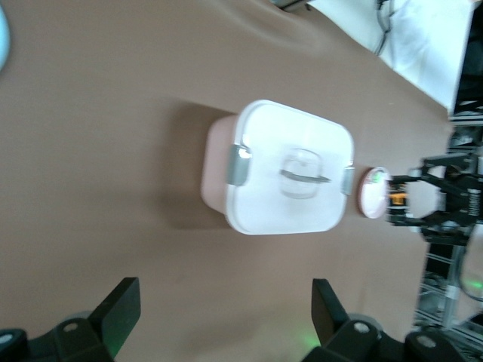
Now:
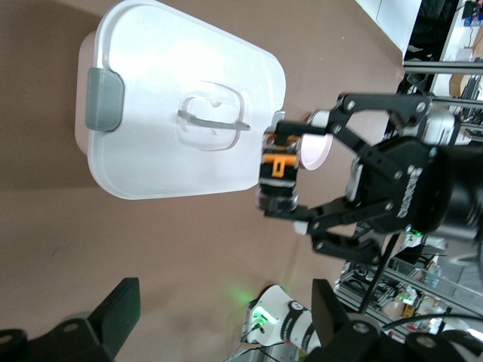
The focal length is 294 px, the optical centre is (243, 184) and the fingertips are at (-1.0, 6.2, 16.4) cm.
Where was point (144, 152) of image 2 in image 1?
[259, 200]
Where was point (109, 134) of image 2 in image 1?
[241, 187]
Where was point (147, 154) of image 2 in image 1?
[261, 201]
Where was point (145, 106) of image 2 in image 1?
[262, 168]
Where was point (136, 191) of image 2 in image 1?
[253, 228]
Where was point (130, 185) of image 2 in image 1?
[250, 224]
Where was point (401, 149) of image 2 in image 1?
[464, 181]
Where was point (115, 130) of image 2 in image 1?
[245, 184]
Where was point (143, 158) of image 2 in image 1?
[259, 204]
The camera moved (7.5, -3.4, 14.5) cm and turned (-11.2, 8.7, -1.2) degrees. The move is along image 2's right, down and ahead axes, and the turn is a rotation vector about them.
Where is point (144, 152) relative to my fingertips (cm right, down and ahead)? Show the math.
Match in image 1: (259, 200)
Lens distortion: small
Corrected for the turn = (259, 200) rotated by (11.2, -8.7, 1.2) degrees = (214, 142)
Shift in x = 214 - 144 = 70 px
Pixels from centre = 214 - 243 = -29 px
Depth = (focal length · move right - pixels from centre · move ahead) / shift = (294 · 7.5 - (-29) · 14.5) / 70 = (2205 - (-420.5)) / 70 = 2625.5 / 70 = 37.5 cm
Right of the camera = (x - centre x) · depth / focal length = (144 - 243) · 37.5 / 294 = -12.6 cm
Down from the camera = (y - centre y) · depth / focal length = (152 - 184) · 37.5 / 294 = -4.1 cm
From the fingertips = (right, down, depth) - fingertips = (-12.6, -4.1, 37.5) - (-1.0, 6.2, 16.4) = (-11.6, -10.3, 21.1) cm
Between the fingers? no
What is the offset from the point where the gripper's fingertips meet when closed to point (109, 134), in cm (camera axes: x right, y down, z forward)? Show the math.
Match in image 1: (241, 187)
Lens distortion: small
Corrected for the turn = (241, 187) rotated by (11.2, -8.7, 1.2) degrees = (196, 128)
Shift in x = 196 - 109 = 87 px
Pixels from centre = 196 - 243 = -47 px
Depth = (focal length · move right - pixels from centre · move ahead) / shift = (294 · 7.5 - (-47) · 14.5) / 87 = (2205 - (-681.5)) / 87 = 2886.5 / 87 = 33.2 cm
Right of the camera = (x - centre x) · depth / focal length = (109 - 243) · 33.2 / 294 = -15.1 cm
Down from the camera = (y - centre y) · depth / focal length = (134 - 184) · 33.2 / 294 = -5.6 cm
From the fingertips = (right, down, depth) - fingertips = (-15.1, -5.6, 33.2) - (-1.0, 6.2, 16.4) = (-14.1, -11.8, 16.8) cm
Between the fingers? no
